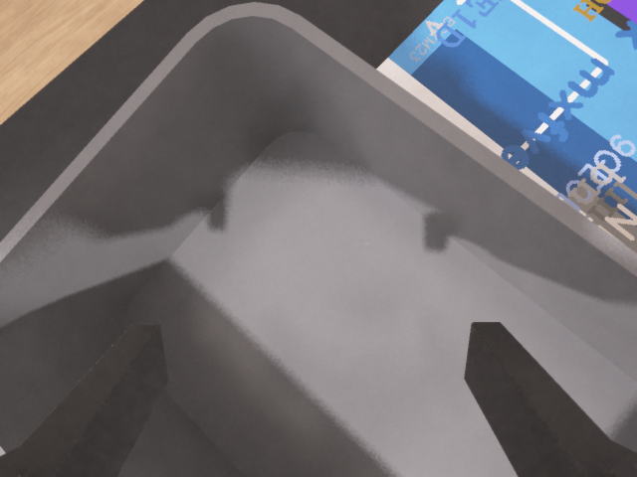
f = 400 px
Q: distance from pixel (x=323, y=452) to the bin at (x=306, y=269)?
A: Roughly 0.084 meters in a straight line.
Q: Determine whether pixel (x=394, y=66) is positioned farther from the camera than pixel (x=505, y=244).
A: Yes
Q: Looking at this photo, what's the depth of pixel (x=527, y=54)?
A: Around 0.200 meters.
Q: i need the depth for the bin at (x=306, y=269)
A: Roughly 0.195 meters.
Q: is the camera less than 0.4 meters away from pixel (x=389, y=350)
A: Yes
Q: Along the viewing direction, how far away is pixel (x=241, y=310)?
A: Close to 0.196 meters.
